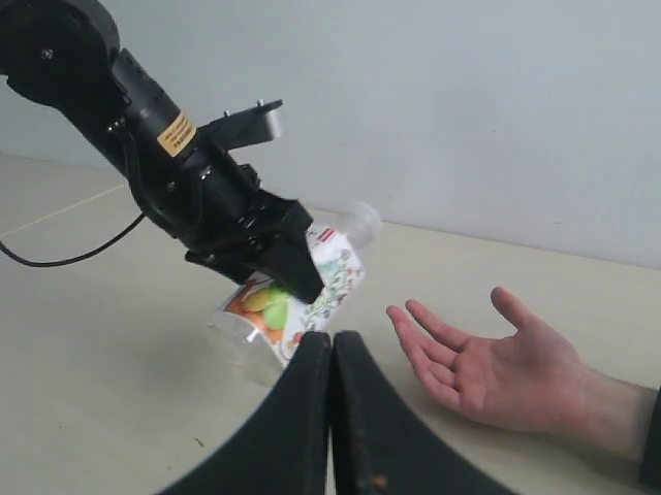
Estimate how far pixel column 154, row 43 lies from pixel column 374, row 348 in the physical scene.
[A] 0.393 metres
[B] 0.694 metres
[B]
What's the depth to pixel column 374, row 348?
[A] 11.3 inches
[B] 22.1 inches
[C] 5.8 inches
[B]
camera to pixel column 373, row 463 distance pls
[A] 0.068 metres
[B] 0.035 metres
[A]
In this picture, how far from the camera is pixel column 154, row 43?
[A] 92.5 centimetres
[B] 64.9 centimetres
[A]
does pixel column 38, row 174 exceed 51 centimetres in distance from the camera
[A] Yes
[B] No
[A]
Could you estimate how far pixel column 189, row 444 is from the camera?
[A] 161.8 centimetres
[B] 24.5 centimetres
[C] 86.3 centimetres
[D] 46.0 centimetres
[D]
